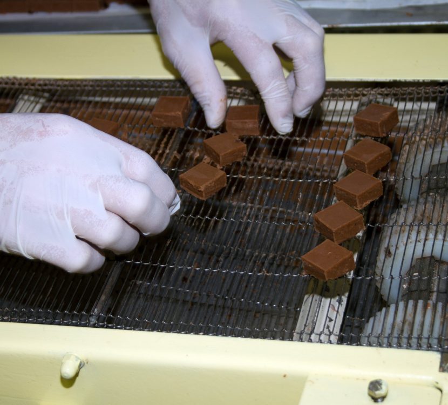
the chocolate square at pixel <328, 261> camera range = 539 millimeters
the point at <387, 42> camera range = 699 millimeters
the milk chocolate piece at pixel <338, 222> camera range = 559 millimeters
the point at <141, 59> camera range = 734 millimeters
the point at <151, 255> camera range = 583 millimeters
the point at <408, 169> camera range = 616 millimeters
